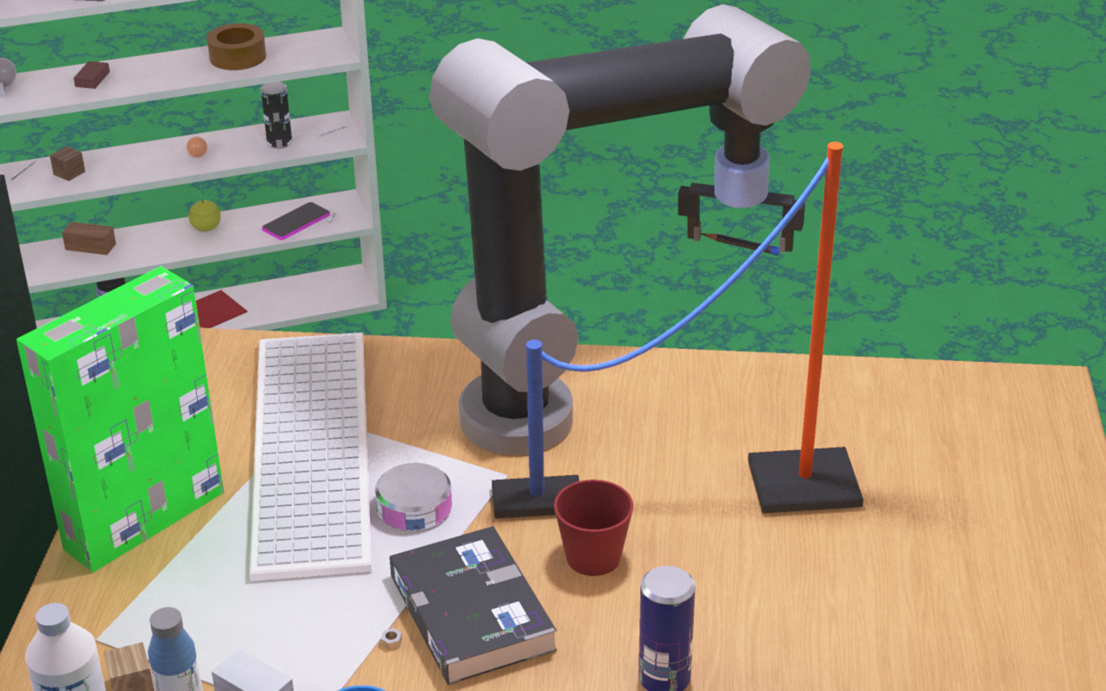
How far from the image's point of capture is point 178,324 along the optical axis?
75.91 inches

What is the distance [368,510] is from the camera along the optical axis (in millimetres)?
2039

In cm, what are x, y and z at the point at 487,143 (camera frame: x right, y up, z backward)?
(-6.7, 20.7, -187.6)

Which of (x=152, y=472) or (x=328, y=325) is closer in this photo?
(x=152, y=472)

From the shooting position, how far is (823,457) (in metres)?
2.103

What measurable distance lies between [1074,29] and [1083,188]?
0.884m

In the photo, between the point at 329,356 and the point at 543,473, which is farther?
the point at 329,356

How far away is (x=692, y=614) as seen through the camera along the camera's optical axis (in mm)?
1778

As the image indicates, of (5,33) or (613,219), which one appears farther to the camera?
(5,33)

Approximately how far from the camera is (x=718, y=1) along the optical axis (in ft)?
17.441

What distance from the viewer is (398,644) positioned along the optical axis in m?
1.884

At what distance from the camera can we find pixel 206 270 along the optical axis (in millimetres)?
4184

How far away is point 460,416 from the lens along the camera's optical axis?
7.106ft

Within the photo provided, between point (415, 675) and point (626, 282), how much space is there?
2.345 metres

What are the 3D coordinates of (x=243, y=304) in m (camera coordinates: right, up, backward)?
(-0.684, 0.091, -4.042)

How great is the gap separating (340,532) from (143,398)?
259 mm

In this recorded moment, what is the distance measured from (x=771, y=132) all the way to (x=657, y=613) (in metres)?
3.065

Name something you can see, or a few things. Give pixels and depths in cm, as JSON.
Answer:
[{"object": "book", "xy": [472, 605], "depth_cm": 189.1}, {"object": "can", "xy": [666, 629], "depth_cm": 176.9}]
